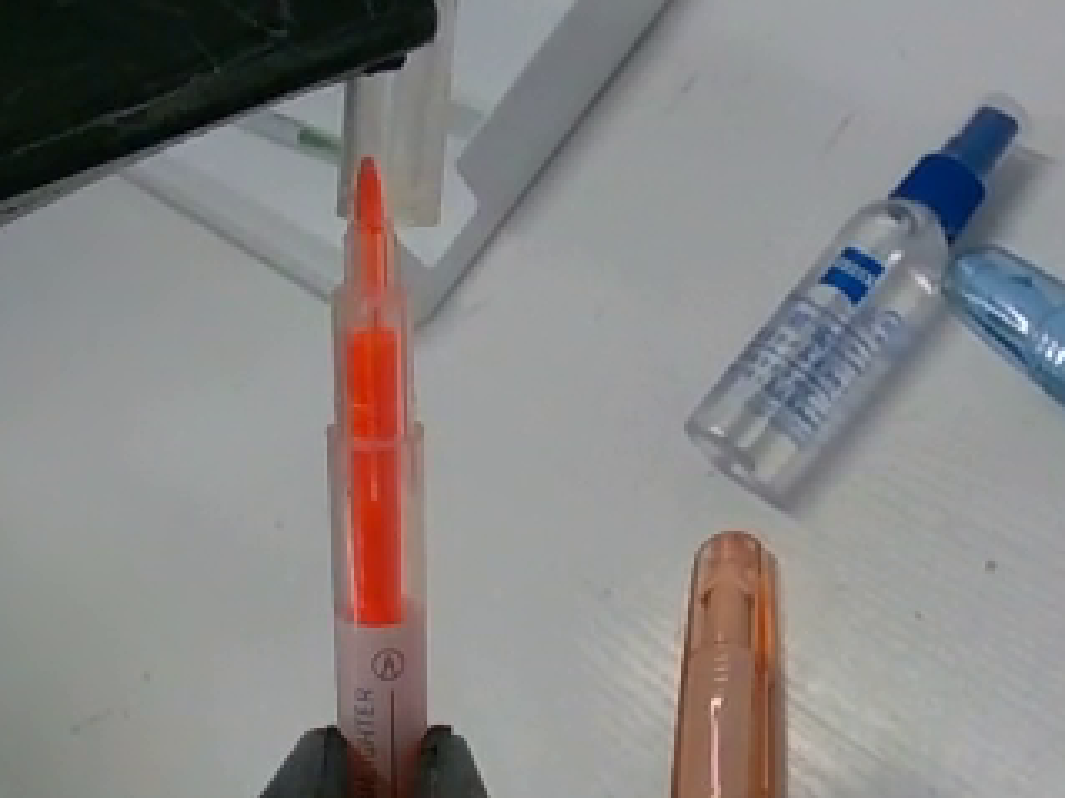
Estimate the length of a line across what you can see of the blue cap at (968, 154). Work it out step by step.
Actual size ≈ 3.7 cm
Opposite edges: (930, 208), (1002, 108)
Size in pixels = √((1002 - 930)² + (208 - 108)²) = 123 px
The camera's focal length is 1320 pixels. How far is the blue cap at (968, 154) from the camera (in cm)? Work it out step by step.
Depth = focal length × actual size / size in pixels = 1320 × 3.7 / 123 = 39.7 cm
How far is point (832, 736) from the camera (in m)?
0.354
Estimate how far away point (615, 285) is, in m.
0.444
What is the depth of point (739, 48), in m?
0.455
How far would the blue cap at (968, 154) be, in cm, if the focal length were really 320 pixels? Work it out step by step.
Depth = focal length × actual size / size in pixels = 320 × 3.7 / 123 = 9.6 cm
